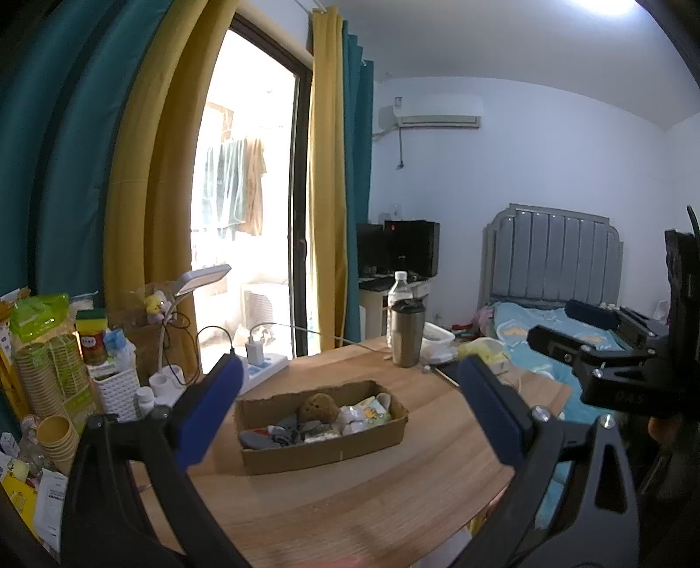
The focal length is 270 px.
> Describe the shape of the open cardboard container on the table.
It is a shallow rectangular box.
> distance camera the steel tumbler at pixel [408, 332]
~0.639 m.
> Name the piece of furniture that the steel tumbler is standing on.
The wooden table.
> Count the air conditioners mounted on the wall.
There is one air conditioner on the wall.
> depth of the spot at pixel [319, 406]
~0.410 m.
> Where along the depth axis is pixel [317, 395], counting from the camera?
~0.429 m.
